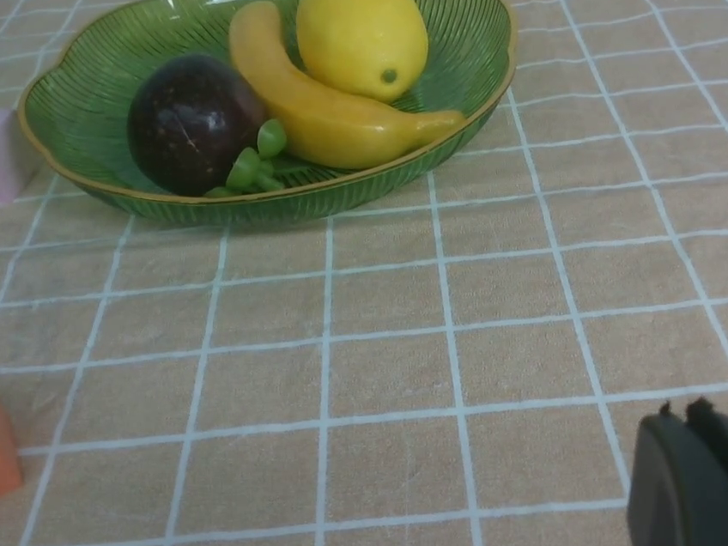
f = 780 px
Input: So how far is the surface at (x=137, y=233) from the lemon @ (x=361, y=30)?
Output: 14.2 centimetres
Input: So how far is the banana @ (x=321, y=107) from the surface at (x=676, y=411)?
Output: 20.5 centimetres
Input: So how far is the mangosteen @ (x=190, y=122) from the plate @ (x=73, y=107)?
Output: 11.9 centimetres
